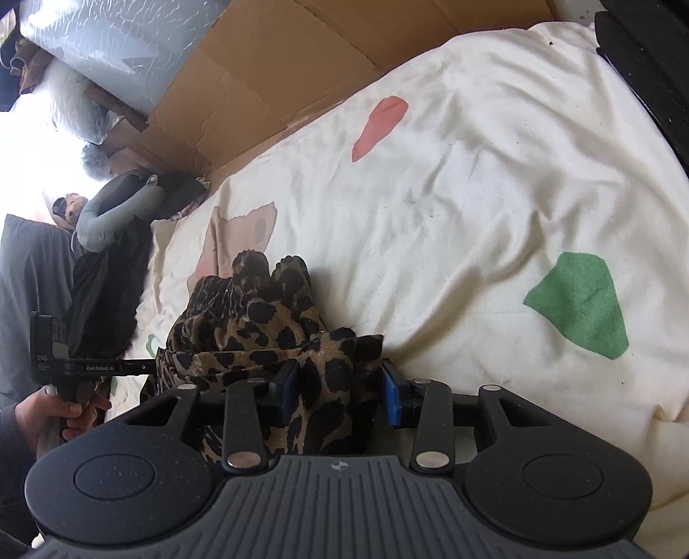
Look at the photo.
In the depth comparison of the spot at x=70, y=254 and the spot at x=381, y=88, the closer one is the spot at x=381, y=88.
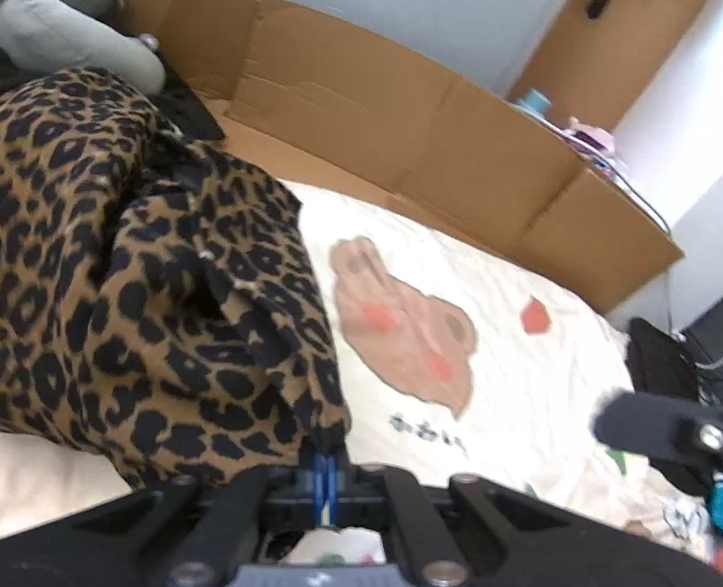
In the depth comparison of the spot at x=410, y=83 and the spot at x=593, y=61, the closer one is the spot at x=410, y=83.
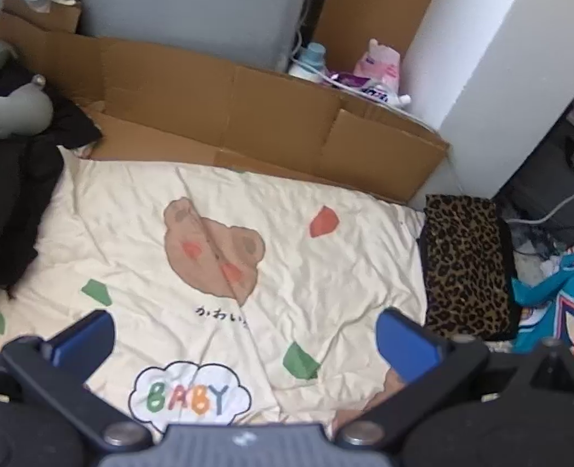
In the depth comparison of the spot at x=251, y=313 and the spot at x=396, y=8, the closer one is the spot at x=251, y=313.
